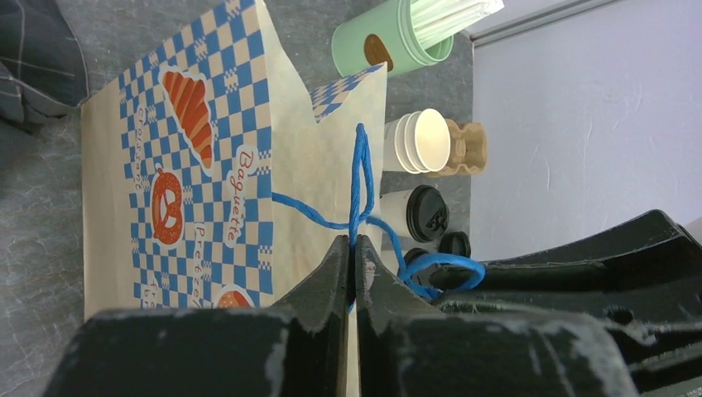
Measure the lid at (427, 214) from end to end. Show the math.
Physical span ≈ 8.5 cm
Opposite edges: (427, 185), (427, 241)
Span in the image = 241 − 185 = 56 px
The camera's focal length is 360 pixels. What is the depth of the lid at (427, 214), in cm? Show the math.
Depth = focal length × physical span / span in the image = 360 × 8.5 / 56 = 54.6 cm
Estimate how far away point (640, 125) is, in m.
0.68
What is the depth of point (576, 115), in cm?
75.5
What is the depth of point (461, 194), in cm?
83.7
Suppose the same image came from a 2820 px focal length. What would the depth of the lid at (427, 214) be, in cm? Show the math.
Depth = focal length × physical span / span in the image = 2820 × 8.5 / 56 = 428.0 cm
